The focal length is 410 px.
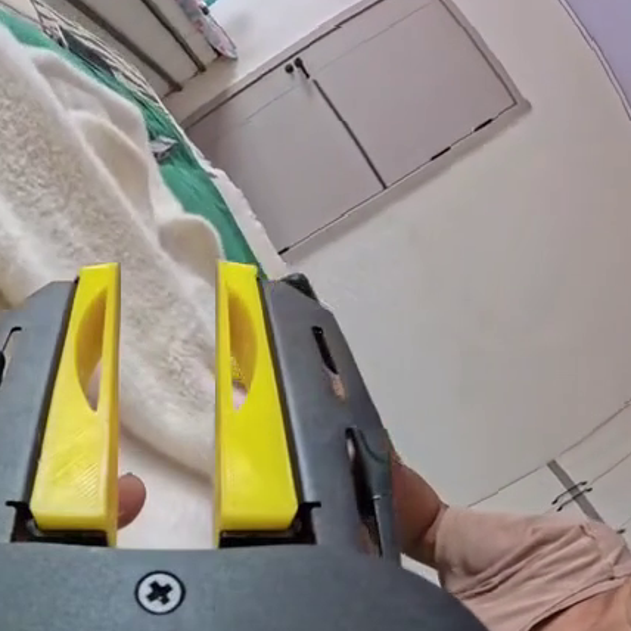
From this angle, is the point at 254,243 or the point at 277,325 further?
the point at 254,243

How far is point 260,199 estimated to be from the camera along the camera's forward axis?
2.537 metres

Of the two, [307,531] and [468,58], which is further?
[468,58]

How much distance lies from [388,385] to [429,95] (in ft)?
6.072

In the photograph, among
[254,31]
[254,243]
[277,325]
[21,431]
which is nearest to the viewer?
[21,431]

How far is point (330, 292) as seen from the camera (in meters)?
2.653

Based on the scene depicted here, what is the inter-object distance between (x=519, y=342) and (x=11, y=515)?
3041mm

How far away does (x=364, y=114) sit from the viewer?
2454 millimetres

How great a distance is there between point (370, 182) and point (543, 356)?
165.7 cm

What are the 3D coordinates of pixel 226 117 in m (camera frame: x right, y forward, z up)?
(-0.517, 2.437, 1.274)

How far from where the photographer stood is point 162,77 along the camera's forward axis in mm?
2163

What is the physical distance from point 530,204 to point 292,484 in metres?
2.992

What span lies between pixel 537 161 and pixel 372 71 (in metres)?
1.236

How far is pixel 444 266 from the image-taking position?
8.646 ft

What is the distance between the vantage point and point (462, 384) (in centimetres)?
276.1

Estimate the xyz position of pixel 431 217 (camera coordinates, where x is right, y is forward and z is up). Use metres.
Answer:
(0.746, 2.585, 0.587)

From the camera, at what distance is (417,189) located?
8.385 feet

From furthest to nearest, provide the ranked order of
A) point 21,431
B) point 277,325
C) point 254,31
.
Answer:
point 254,31 > point 277,325 > point 21,431

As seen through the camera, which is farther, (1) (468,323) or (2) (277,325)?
(1) (468,323)

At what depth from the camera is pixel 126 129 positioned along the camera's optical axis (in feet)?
1.804

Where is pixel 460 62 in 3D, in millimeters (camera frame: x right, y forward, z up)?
(1055, 2400, 1562)

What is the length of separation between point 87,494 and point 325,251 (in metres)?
2.593

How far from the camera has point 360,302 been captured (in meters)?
2.671
